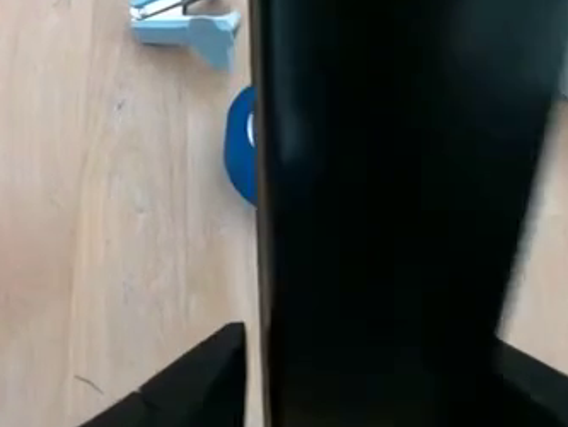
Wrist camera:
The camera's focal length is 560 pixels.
<question>need to line up on the dark blue tape, how much each way
a: 3.1 cm right and 0.3 cm up b: 3.1 cm left and 0.3 cm up</question>
<answer>b</answer>
